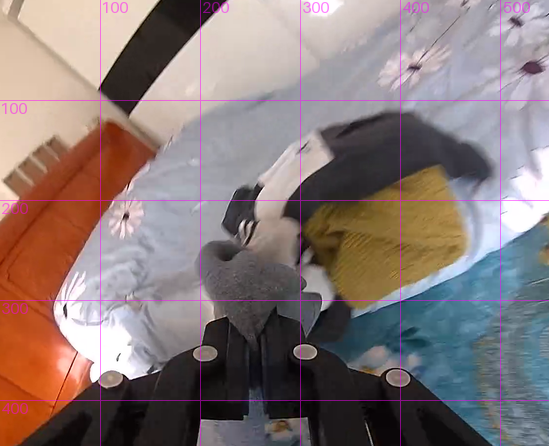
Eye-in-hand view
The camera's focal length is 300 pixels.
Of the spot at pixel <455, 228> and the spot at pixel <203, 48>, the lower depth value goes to the spot at pixel <455, 228>.
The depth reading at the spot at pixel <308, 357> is 7.8 cm.
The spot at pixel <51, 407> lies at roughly 60.2 cm from the camera.
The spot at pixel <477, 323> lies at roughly 23.5 cm from the camera.
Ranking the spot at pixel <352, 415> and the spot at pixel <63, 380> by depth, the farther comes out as the spot at pixel <63, 380>.
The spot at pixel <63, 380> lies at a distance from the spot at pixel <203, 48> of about 162.4 cm.
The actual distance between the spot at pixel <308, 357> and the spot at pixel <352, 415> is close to 2.4 cm.
